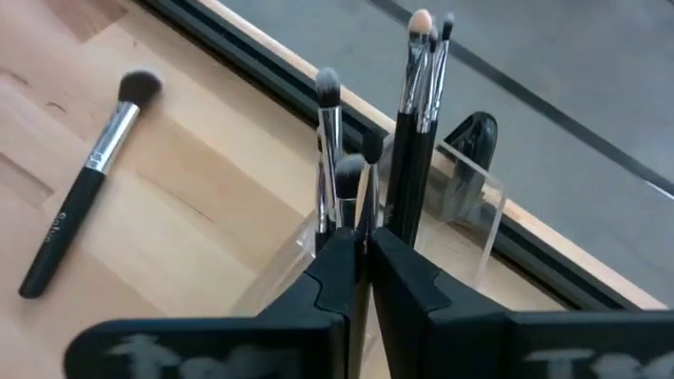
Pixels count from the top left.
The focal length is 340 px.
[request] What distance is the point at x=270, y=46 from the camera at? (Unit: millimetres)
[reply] approx. 231mm
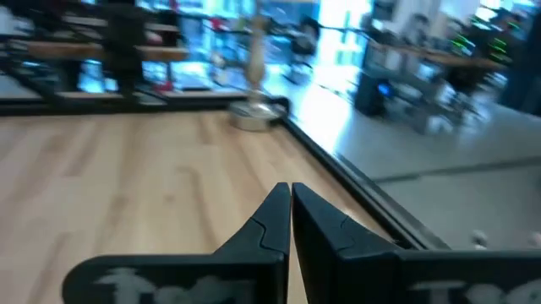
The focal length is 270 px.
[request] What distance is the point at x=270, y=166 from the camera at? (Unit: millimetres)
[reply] approx. 509mm
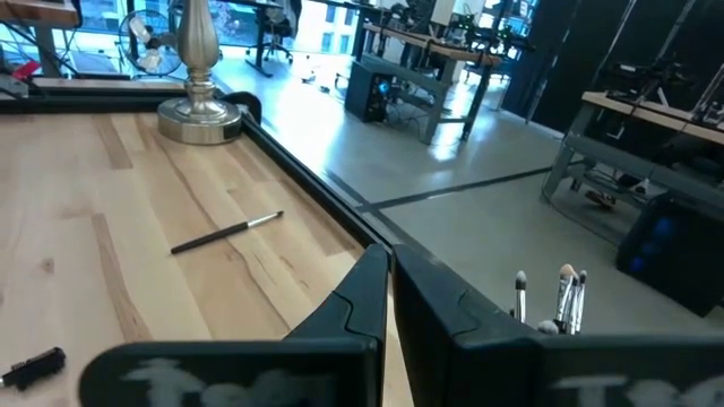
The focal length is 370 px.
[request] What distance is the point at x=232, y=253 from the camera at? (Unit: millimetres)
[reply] approx. 363mm
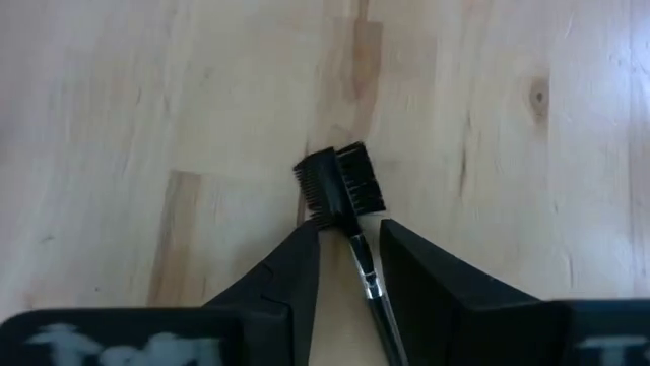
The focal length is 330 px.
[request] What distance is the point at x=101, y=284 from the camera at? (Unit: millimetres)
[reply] approx. 95mm
